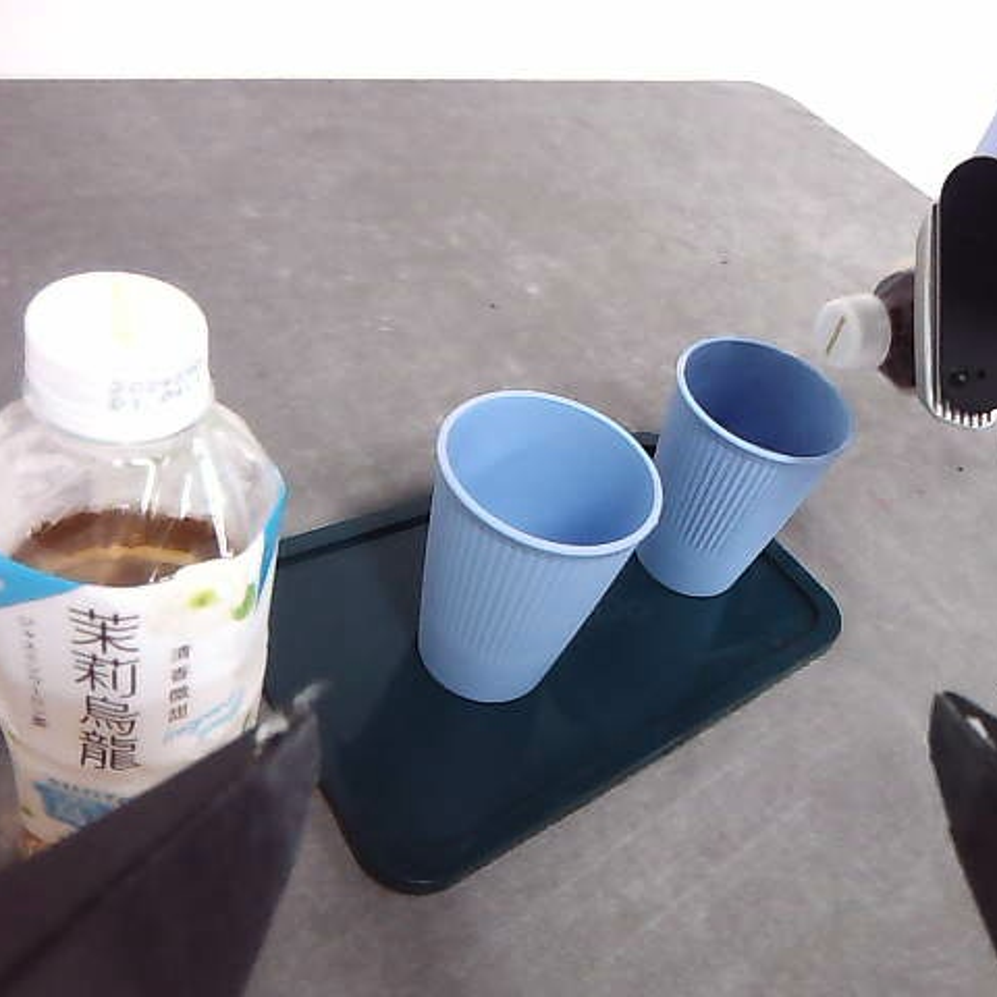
[request] Which is it for the bottle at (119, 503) to reach the blue cup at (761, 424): farther from the camera, or closer to it?
[A] farther
[B] closer
[reply] A
[request] Judging by the photo, are the gripper fingertips left of the cap at (115, 341) or right of it?
[A] right
[B] left
[reply] A
[request] Pick right or left: which side of the bottle is the blue cup on in the image?
[A] right
[B] left
[reply] A
